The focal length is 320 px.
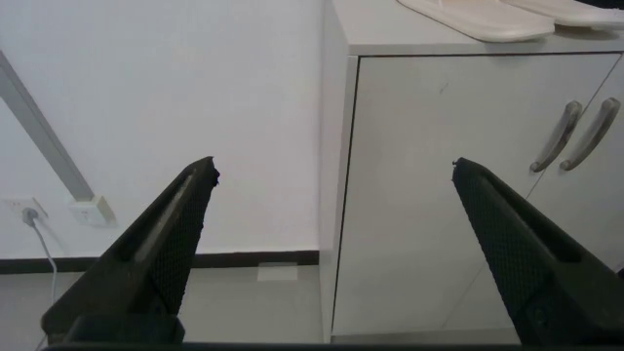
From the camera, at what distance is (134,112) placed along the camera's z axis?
53.4cm

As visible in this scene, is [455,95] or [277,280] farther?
[277,280]

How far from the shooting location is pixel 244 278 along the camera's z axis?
0.80m

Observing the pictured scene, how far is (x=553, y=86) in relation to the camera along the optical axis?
0.27 metres

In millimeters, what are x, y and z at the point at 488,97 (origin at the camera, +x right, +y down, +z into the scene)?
(158, -72, 272)

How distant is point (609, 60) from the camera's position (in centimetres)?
26.0

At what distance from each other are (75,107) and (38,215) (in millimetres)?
317

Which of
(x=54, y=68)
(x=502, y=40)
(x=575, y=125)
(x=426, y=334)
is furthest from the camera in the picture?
(x=426, y=334)

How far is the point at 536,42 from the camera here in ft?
0.80

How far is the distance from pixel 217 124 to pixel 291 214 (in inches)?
10.30

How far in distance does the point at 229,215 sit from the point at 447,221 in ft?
1.55

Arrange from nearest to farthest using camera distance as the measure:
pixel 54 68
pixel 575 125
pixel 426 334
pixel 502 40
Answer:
pixel 502 40 → pixel 575 125 → pixel 54 68 → pixel 426 334

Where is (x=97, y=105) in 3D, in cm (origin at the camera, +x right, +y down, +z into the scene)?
(-35.8, -12.4, 52.3)

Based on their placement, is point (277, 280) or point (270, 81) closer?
point (270, 81)

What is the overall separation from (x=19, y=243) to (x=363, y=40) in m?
0.91

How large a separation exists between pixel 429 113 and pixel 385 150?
52 millimetres

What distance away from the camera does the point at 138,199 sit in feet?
2.15

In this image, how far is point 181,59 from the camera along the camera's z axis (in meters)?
0.48

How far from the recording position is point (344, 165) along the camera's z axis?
0.31 m

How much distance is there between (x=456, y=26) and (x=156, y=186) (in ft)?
1.95

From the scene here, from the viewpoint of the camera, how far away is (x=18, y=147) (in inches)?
22.20

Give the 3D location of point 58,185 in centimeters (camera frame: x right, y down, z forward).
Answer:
(-50.5, 1.4, 62.2)

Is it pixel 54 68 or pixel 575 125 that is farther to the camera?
pixel 54 68
